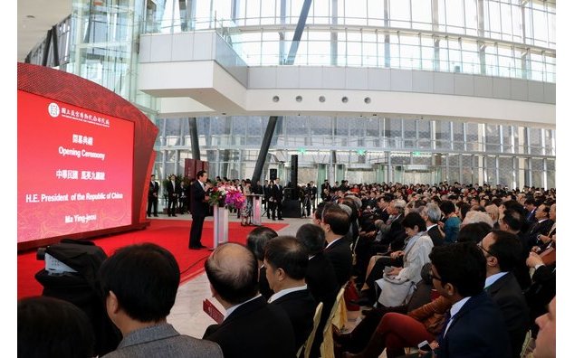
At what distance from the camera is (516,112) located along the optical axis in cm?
1620

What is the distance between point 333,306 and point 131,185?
789 cm

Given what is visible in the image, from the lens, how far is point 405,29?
18328mm

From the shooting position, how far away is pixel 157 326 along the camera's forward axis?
126 centimetres

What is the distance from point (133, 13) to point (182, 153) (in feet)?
32.7

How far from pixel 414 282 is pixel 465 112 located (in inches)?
533

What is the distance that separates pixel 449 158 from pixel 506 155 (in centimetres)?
319

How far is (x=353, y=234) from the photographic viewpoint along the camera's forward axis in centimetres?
612

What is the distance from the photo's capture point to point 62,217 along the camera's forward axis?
7219 millimetres

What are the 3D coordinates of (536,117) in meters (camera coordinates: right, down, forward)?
(10.05, -2.46, 16.38)

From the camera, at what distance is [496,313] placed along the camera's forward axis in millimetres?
1933

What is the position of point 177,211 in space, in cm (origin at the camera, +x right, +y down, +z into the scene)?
(-448, 136, 1667)

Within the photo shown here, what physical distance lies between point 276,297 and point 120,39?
11.0 meters

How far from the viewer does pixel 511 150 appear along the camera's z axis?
2125 centimetres

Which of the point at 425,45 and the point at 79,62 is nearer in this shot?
the point at 79,62

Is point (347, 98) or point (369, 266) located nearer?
point (369, 266)

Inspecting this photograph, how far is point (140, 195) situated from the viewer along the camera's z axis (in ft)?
33.3

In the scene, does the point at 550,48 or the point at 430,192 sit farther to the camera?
the point at 550,48

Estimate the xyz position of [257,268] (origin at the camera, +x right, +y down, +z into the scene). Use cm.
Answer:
(-13, 40, 182)

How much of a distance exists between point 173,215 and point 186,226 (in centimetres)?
382

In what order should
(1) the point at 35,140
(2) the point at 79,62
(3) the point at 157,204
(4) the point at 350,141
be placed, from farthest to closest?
1. (4) the point at 350,141
2. (3) the point at 157,204
3. (2) the point at 79,62
4. (1) the point at 35,140

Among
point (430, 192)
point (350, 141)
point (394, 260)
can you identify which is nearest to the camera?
point (394, 260)

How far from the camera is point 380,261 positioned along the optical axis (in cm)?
479
